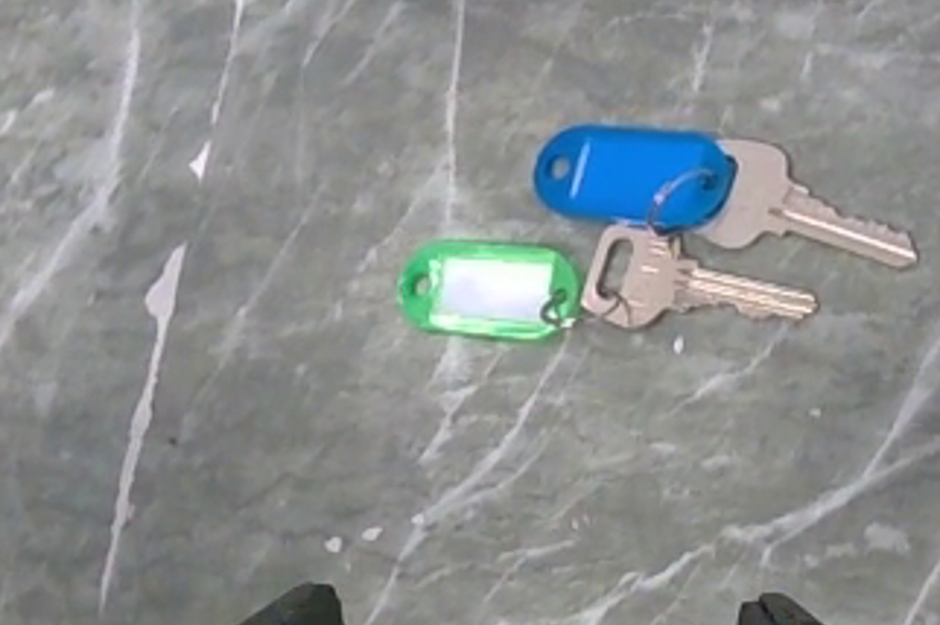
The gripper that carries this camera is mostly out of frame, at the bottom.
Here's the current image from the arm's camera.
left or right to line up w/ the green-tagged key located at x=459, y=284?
left
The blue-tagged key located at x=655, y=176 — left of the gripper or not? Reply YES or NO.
NO
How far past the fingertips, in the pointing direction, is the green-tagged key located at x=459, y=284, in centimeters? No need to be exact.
13
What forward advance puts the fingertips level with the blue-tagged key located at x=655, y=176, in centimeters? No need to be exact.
13
